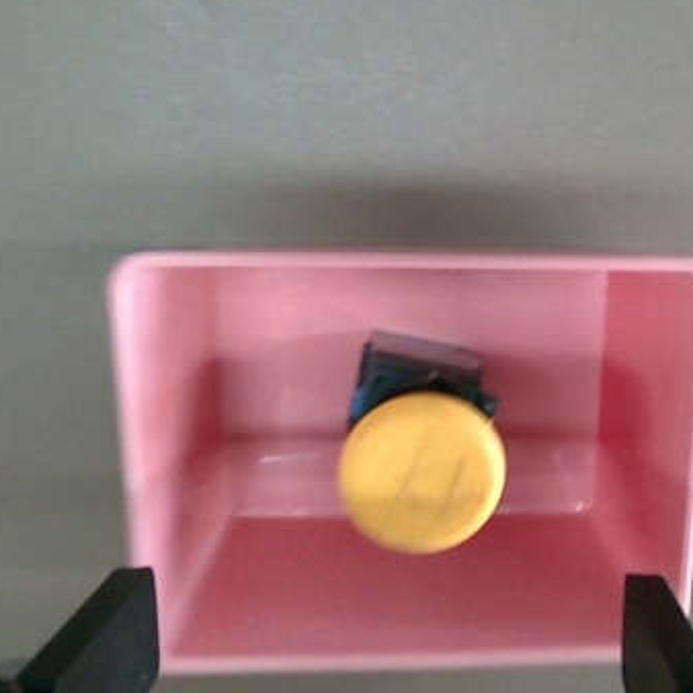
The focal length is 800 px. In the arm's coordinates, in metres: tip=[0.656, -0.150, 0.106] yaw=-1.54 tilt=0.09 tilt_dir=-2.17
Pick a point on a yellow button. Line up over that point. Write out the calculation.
Yellow button: at (425, 472)
Where the gripper would land: (395, 544)
Error right in the picture ≈ 0.007 m
Error up in the picture ≈ 0.017 m
Picture right, in the arm's axes = (cos(yaw), sin(yaw)) = (cos(-1.54), sin(-1.54)) = (0.031, -1.000)
Picture up, in the arm's axes = (-sin(yaw), cos(yaw)) = (1.000, 0.031)
Move = error right * picture right + error up * picture up = 0.007 * (0.031, -1.000) + 0.017 * (1.000, 0.031) = (0.017, -0.006) m
Goal = tip + move = (0.656, -0.150) + (0.017, -0.006) = (0.673, -0.156) m
Distance to move = sqrt(0.017^2 + (-0.006)^2) = 0.018 m
Lined up already (within 0.02 m)? 0.018 < 0.02, so yes
